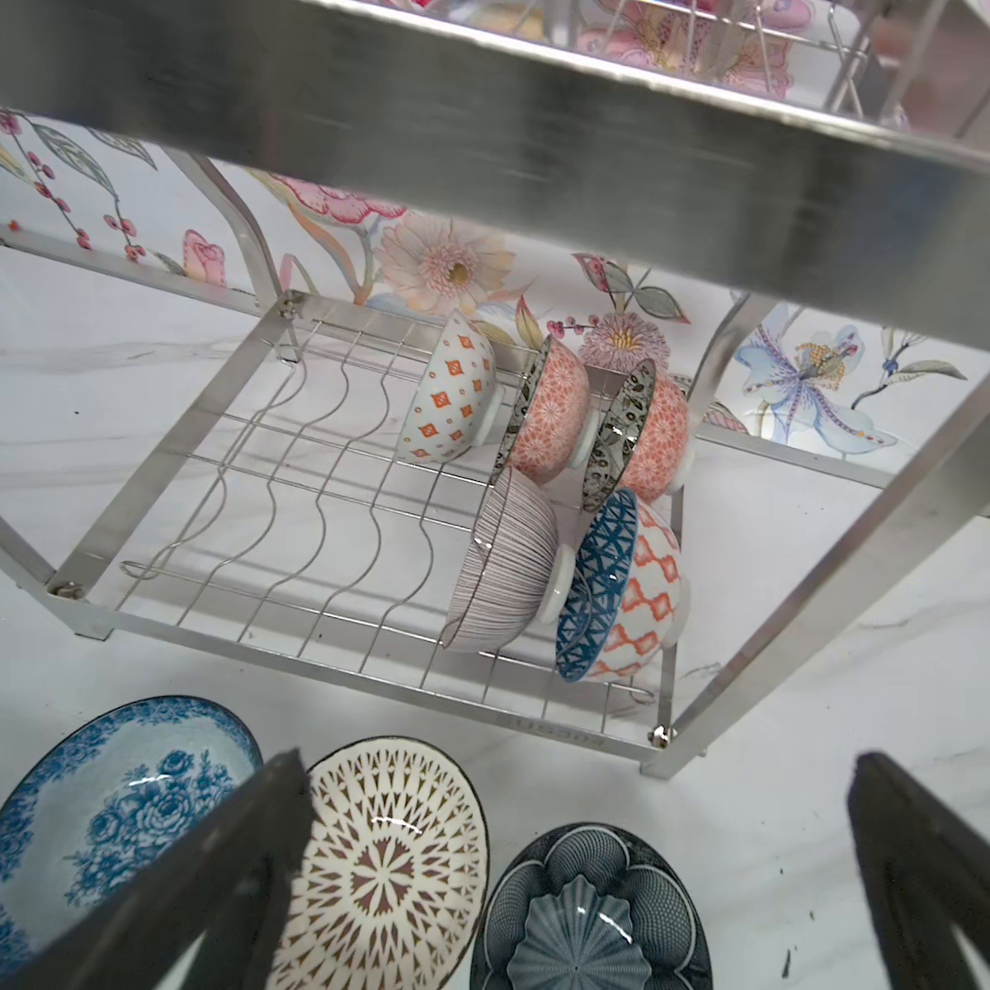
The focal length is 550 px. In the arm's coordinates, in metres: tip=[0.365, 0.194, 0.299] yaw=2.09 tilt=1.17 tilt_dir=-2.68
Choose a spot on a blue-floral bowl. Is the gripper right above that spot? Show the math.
Blue-floral bowl: pixel (125, 785)
Where the gripper would land: (503, 900)
Offset right in the picture: about -0.210 m
Offset up in the picture: about 0.051 m
Picture right, in the arm's axes = (cos(yaw), sin(yaw)) = (cos(2.09), sin(2.09)) = (-0.496, 0.868)
Picture up, in the arm's axes = (-sin(yaw), cos(yaw)) = (-0.868, -0.496)
Move = offset right * picture right + offset up * picture up = -0.210 * (-0.496, 0.868) + 0.051 * (-0.868, -0.496) = (0.060, -0.208) m
Target = tip + move = (0.365, 0.194) + (0.060, -0.208) = (0.425, -0.014) m
Length of the move = sqrt(0.060^2 + (-0.208)^2) = 0.216 m
Lined up (within 0.02 m)? 0.216 >= 0.02, so no
